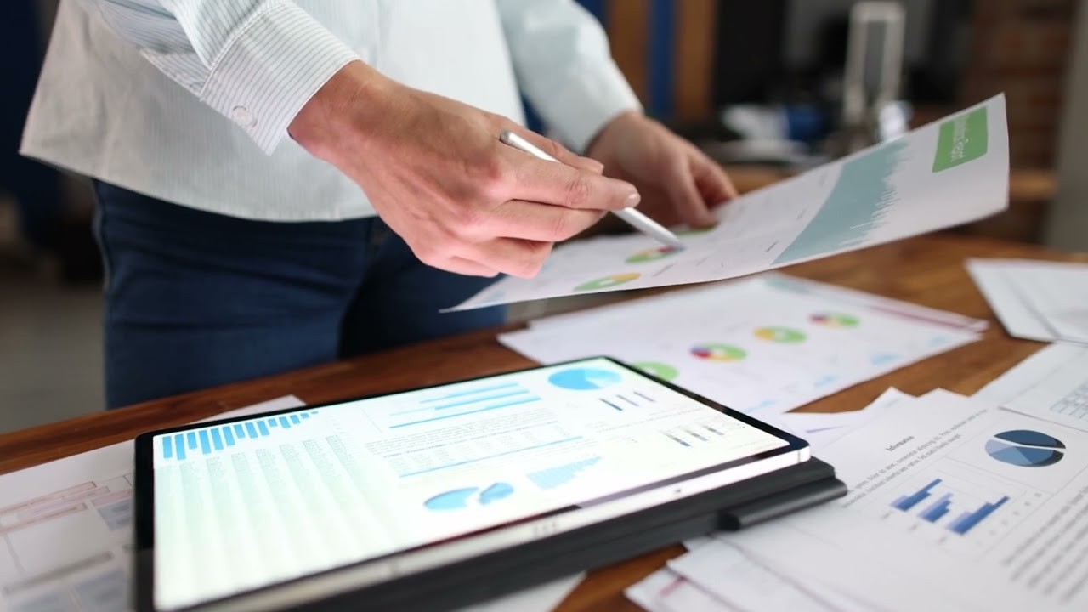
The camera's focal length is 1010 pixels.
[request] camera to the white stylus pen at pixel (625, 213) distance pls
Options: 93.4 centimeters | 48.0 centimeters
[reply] 48.0 centimeters
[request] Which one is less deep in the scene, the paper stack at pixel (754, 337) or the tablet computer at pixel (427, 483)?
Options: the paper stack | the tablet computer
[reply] the tablet computer
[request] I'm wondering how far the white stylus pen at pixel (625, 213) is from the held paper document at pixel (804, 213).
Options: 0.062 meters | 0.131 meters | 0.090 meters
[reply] 0.090 meters
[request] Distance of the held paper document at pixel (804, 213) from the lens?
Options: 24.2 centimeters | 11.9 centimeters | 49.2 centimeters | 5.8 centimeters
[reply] 49.2 centimeters
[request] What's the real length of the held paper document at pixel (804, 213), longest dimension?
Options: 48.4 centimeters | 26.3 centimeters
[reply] 26.3 centimeters
